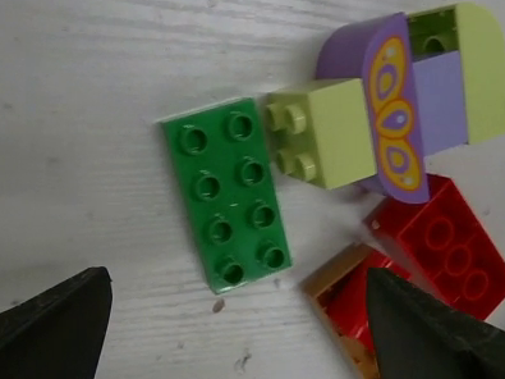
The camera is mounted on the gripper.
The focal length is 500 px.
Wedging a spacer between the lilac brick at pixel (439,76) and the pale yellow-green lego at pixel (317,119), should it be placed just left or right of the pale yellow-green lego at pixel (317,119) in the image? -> right
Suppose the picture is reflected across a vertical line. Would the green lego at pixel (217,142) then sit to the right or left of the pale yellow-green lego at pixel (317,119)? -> right
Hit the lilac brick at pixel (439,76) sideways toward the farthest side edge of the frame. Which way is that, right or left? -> left
